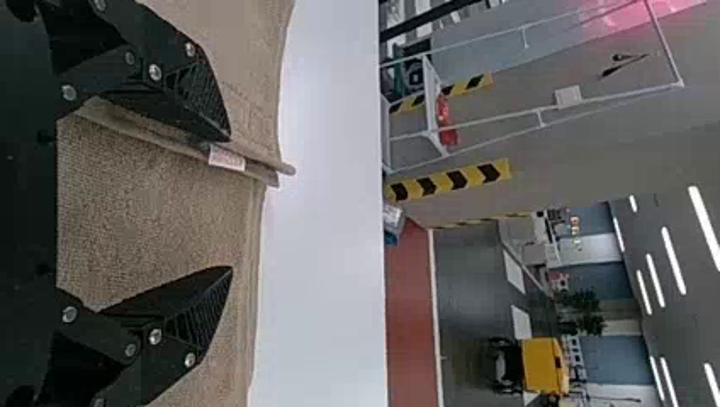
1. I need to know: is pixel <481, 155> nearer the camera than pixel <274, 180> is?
Nope
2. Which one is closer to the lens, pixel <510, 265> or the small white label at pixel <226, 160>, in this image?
The small white label at pixel <226, 160> is the nearer one.
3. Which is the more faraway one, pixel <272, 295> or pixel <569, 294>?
Pixel <569, 294> is farther.
